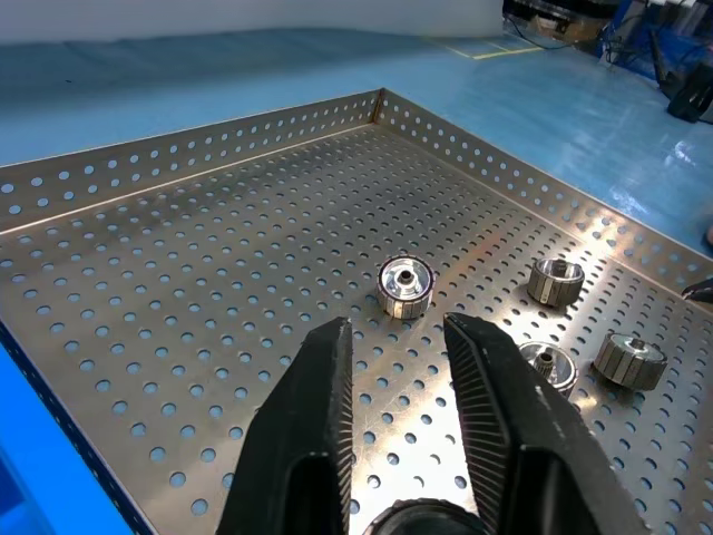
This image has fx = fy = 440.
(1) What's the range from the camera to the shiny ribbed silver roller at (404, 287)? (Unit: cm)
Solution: It's about 28.0 centimetres away.
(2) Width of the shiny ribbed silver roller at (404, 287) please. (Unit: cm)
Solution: 3.5 centimetres, roughly.
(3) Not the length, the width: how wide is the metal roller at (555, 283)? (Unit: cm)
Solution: Close to 3.5 centimetres.
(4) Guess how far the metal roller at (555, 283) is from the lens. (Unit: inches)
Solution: Its depth is about 12.3 inches.
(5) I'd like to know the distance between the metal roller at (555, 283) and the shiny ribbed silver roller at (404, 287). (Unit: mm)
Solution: About 116 millimetres.
